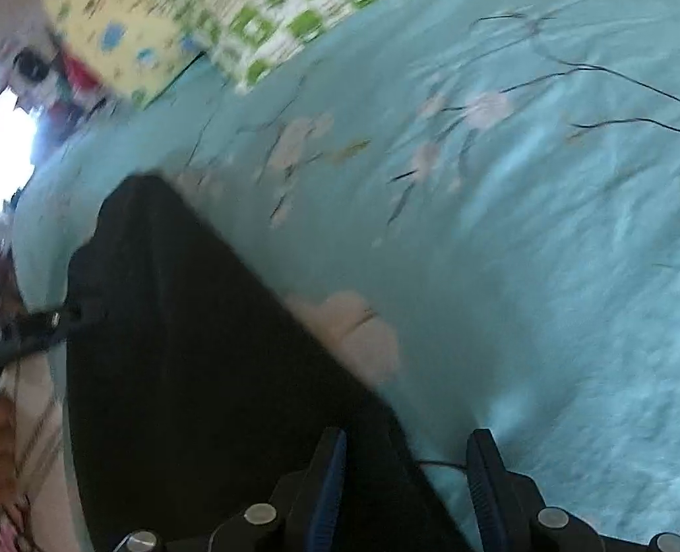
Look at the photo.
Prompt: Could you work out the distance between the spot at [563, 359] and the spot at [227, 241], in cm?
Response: 18.7cm

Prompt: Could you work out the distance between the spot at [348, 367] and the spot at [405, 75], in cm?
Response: 18.8cm

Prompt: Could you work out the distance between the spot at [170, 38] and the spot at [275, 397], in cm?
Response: 47.6cm

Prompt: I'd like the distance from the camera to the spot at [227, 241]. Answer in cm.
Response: 23.0cm

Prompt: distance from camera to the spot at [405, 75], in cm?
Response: 23.4cm

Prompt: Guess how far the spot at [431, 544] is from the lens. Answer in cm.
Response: 9.4cm

